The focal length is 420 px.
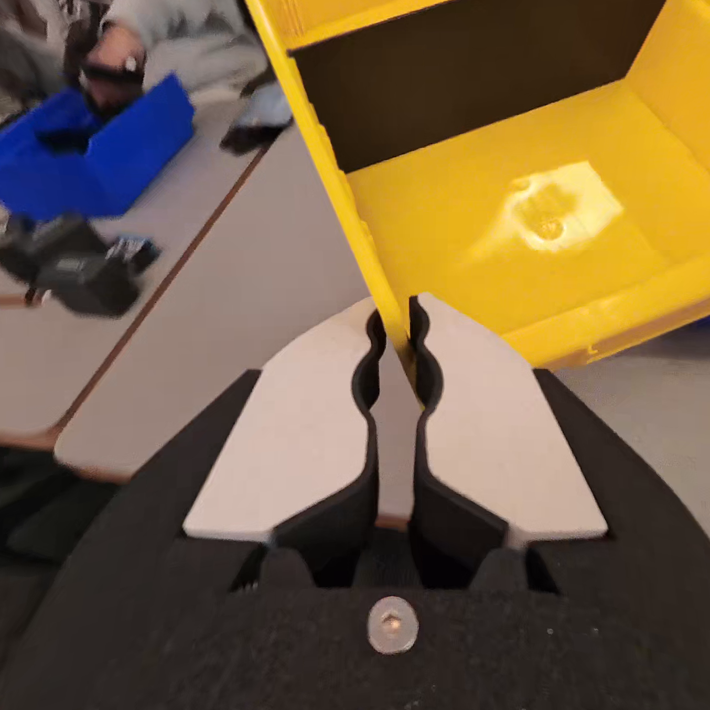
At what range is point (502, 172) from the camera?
22.0cm

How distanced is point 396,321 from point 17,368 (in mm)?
536

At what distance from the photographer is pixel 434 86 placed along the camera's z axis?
0.641ft

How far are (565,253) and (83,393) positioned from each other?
0.465 metres

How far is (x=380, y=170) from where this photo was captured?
230 millimetres

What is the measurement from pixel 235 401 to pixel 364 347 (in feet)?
0.102

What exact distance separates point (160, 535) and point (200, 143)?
2.833ft

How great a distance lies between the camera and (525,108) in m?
0.223

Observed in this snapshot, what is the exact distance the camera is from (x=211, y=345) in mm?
444

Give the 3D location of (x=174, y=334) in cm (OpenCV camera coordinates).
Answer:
(-18.4, -2.4, 46.4)

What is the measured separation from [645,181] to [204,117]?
889 millimetres

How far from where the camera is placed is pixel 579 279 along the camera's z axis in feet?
0.648

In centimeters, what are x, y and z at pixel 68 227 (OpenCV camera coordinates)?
(-35.1, -16.2, 55.8)

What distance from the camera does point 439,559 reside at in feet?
1.029

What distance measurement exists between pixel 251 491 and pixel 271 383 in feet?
0.089

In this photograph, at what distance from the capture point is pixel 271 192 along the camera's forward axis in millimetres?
601

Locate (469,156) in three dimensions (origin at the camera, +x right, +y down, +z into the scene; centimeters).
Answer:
(6.5, -11.2, 22.5)

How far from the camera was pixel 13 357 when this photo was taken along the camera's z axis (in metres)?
0.516
